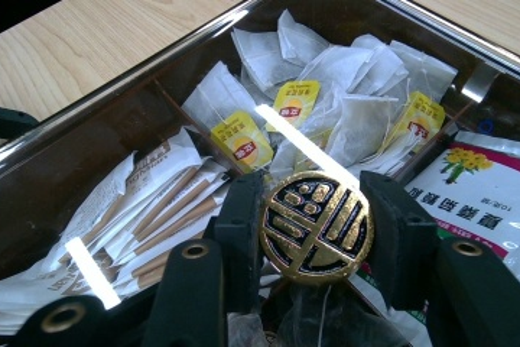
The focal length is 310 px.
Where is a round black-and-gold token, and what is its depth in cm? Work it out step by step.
Pixel: (317, 227)
Edge pixels: (264, 203), (364, 255)
Size in pixels = √((364 − 264)² + (255 − 203)²) = 113 px
Real size ≈ 3.1 cm
Distance = focal length × real size ÷ size in pixels = 310 × 3.1 ÷ 113 = 8.5 cm
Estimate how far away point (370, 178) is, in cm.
9.5
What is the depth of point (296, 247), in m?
0.085
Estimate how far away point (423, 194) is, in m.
0.152
